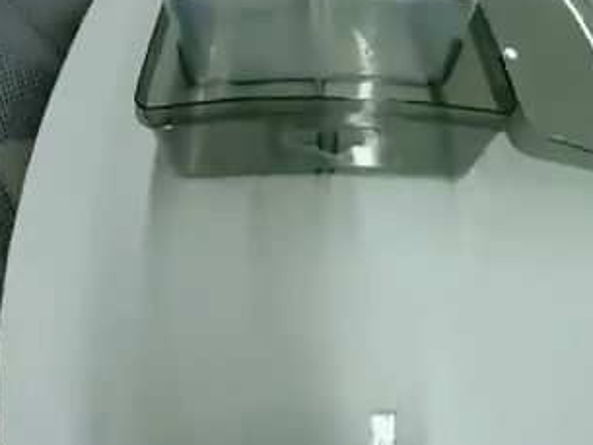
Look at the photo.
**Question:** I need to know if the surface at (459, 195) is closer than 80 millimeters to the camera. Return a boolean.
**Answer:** false

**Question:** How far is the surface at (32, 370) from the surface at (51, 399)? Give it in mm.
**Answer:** approx. 15 millimeters

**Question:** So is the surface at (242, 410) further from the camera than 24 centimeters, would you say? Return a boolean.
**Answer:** false

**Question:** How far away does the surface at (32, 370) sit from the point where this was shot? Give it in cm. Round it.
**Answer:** approx. 13 centimeters

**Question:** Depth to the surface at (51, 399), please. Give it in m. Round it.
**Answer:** approx. 0.12 meters

